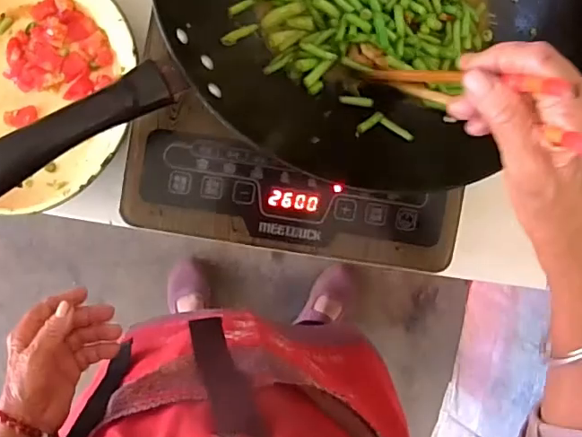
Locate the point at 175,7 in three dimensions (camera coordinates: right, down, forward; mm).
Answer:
(-76, -143, 348)

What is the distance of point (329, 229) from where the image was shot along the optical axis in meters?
0.444

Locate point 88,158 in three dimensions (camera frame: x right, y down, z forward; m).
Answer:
(-0.181, -0.054, 0.470)

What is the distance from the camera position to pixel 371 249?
44.9cm

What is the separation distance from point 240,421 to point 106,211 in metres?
0.233

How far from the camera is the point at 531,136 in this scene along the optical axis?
9.22 inches

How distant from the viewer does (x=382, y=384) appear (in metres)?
0.605

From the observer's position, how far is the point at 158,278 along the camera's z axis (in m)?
1.126

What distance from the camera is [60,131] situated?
30.3 cm

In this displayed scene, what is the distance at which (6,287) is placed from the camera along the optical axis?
1.127m

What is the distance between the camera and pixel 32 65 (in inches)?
17.69

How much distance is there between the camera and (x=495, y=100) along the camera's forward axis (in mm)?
243

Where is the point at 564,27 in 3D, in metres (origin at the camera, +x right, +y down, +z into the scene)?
(0.211, -0.146, 0.368)
